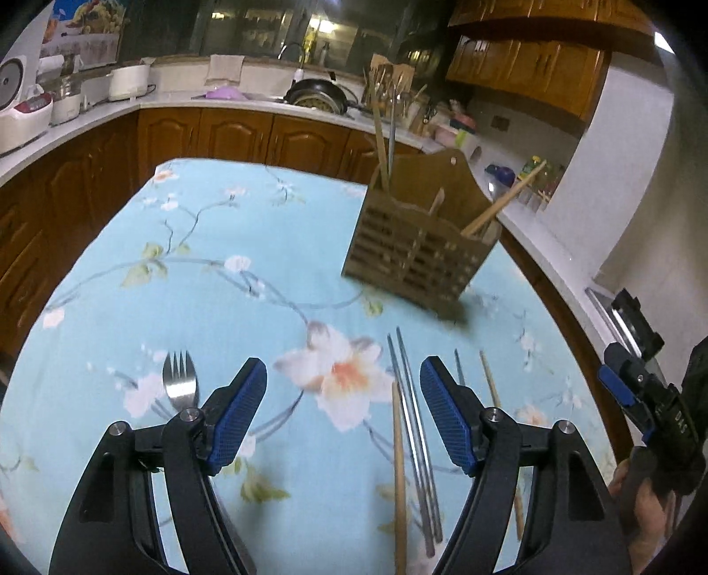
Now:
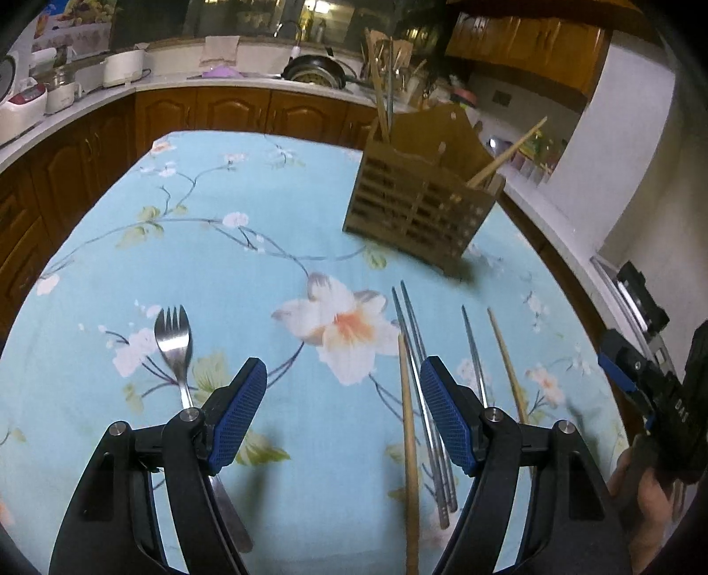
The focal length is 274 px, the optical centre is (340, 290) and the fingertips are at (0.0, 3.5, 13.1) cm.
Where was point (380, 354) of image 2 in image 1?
[374, 401]
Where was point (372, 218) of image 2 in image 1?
[370, 264]
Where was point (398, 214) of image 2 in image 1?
[395, 261]
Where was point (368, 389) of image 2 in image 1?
[362, 434]
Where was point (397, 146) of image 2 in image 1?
[396, 195]
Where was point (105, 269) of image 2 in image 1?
[111, 308]
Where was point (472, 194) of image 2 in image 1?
[467, 243]
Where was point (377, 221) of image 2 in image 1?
[375, 267]
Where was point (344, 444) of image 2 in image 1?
[339, 484]
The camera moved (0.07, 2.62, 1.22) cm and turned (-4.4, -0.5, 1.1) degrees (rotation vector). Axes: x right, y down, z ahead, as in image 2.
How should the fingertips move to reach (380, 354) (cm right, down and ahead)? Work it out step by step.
Match in image 1: (374, 401)
Lens distortion: too large to triangulate
Estimated depth ≈ 21.6 cm
Right of the camera ≈ 3.2 cm
Down from the camera ≈ 5.2 cm
From the fingertips = (right, down, depth) - fingertips = (3.2, 5.2, 21.6) - (0.0, 3.5, 13.1) = (3.2, 1.7, 8.5) cm
Would the fingertips close on that exact spot? no
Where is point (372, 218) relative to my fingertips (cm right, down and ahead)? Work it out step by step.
Match in image 1: (370, 264)
Lens distortion: too large to triangulate
Estimated depth ≈ 29.9 cm
Right of the camera ≈ 3.6 cm
Down from the camera ≈ -8.1 cm
From the fingertips = (right, down, depth) - fingertips = (3.6, -8.1, 29.9) - (0.0, 3.5, 13.1) = (3.6, -11.6, 16.8) cm
Would the fingertips close on that exact spot? no
